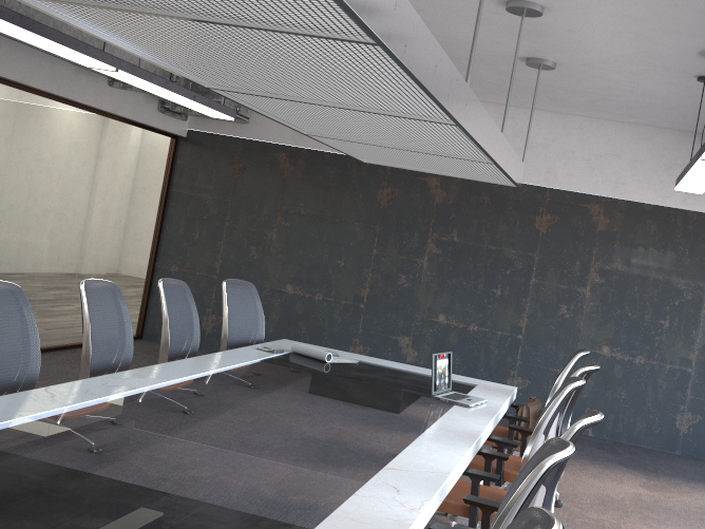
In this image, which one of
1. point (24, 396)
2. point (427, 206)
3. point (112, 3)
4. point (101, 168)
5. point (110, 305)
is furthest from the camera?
point (427, 206)

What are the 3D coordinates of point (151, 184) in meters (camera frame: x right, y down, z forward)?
(-2.29, -0.92, 10.82)

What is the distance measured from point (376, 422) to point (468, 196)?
5.72m

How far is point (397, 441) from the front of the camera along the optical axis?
4.51 metres

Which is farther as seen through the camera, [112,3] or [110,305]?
[110,305]

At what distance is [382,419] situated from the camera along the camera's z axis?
196 inches

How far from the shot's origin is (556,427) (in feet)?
19.1

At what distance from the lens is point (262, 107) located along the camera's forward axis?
5416 millimetres

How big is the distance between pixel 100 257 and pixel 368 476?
22.7 ft

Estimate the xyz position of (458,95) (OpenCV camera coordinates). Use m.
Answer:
(0.48, -0.77, 4.23)

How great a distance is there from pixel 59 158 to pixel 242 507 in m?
6.61

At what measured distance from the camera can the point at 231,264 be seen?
1097 cm

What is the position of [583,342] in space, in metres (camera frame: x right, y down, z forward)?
(2.47, 0.84, 9.91)

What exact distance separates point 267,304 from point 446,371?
4.98 m

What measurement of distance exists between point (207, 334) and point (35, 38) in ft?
20.0

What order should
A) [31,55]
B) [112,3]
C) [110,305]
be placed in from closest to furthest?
[112,3] → [110,305] → [31,55]

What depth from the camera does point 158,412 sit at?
4.29 m

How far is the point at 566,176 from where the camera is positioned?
998cm

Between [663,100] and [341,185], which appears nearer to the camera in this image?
[663,100]

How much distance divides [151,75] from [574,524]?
4.25m

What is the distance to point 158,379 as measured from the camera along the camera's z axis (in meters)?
5.03

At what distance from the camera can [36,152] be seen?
340 inches

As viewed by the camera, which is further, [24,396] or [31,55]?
[31,55]
